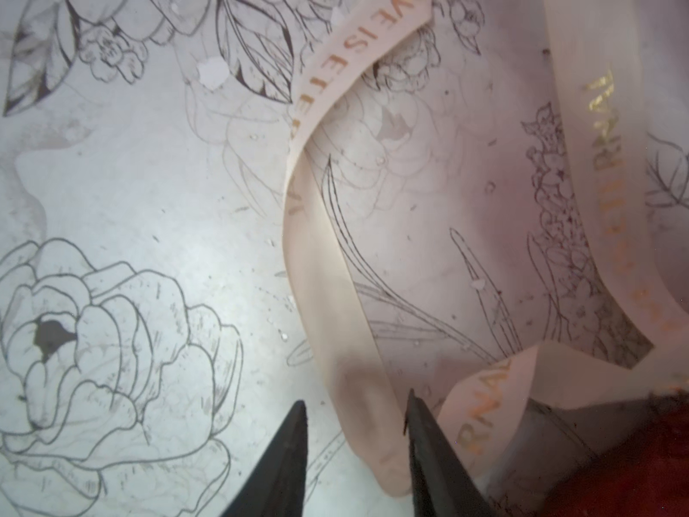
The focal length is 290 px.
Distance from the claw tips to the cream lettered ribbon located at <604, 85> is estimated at 16 cm.
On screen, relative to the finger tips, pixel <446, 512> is lower.
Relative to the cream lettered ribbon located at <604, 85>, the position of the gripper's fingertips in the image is lower.
